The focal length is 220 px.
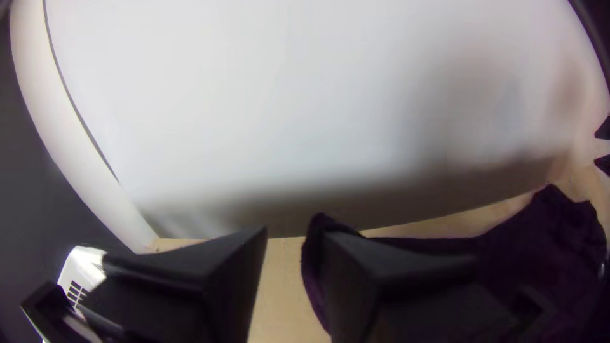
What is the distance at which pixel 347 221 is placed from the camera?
555 mm

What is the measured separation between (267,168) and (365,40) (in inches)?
12.59

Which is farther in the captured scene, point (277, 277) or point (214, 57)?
point (214, 57)

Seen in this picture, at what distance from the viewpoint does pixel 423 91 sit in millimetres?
319

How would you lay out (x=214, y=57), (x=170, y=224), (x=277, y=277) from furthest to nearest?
(x=170, y=224) > (x=214, y=57) > (x=277, y=277)

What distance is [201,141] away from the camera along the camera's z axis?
445mm

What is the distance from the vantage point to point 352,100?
35.3 cm

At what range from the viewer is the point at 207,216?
61.7cm

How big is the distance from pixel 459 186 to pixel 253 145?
51.7cm

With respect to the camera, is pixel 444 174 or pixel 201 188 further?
pixel 201 188

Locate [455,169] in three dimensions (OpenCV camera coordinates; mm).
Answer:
(398, -14, 414)

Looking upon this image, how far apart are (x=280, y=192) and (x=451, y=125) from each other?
41.4 centimetres

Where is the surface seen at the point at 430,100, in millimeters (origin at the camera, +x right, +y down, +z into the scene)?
(259, -139, 326)

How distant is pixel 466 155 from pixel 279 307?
49.5 cm

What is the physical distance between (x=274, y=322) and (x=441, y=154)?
1.473 ft

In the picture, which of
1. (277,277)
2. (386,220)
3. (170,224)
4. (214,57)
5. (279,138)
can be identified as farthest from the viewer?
(170,224)

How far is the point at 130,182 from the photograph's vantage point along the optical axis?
0.573 meters

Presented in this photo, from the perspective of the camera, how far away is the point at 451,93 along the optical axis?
307 mm

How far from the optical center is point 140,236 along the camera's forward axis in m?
0.783

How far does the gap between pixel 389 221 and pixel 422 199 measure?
0.359 feet

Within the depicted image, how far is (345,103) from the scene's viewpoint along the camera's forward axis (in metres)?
0.359

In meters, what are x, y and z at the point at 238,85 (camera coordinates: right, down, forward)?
(-0.090, -0.159, 0.356)

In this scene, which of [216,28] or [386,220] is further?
[386,220]
